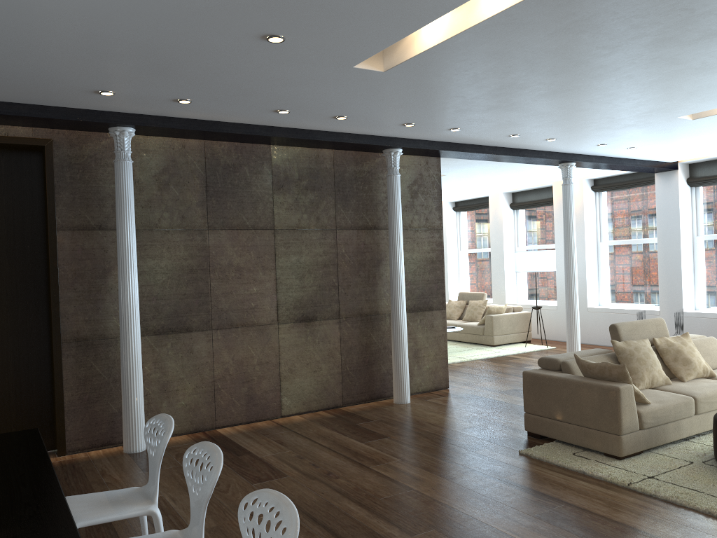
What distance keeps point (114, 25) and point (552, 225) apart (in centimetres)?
1026

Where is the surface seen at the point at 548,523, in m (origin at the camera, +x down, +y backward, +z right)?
(1.53, -3.73, 1.14)

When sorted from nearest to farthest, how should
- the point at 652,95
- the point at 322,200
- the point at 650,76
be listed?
the point at 650,76 < the point at 652,95 < the point at 322,200

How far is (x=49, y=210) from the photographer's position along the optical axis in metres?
5.47

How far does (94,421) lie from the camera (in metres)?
5.65

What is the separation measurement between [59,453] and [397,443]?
299cm

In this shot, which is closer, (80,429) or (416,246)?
(80,429)

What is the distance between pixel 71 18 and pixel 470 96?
3.16m

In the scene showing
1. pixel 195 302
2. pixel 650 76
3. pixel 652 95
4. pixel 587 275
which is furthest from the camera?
pixel 587 275

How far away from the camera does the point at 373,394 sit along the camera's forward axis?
7207 mm

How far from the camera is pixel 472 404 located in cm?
689

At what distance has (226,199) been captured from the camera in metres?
6.32

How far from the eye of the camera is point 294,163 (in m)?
6.72

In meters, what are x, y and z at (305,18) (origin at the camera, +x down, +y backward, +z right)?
(-1.41, -3.51, -0.30)

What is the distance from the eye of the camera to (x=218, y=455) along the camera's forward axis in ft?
8.52

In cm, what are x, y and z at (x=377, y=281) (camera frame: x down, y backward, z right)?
(14, -726, 22)

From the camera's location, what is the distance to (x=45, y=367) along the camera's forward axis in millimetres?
5653

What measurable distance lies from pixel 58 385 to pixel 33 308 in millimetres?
740

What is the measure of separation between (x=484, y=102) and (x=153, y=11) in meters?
3.13

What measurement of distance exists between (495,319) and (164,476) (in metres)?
7.61

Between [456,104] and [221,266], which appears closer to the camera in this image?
[456,104]

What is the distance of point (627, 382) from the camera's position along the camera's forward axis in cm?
487

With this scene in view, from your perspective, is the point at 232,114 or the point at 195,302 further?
the point at 195,302
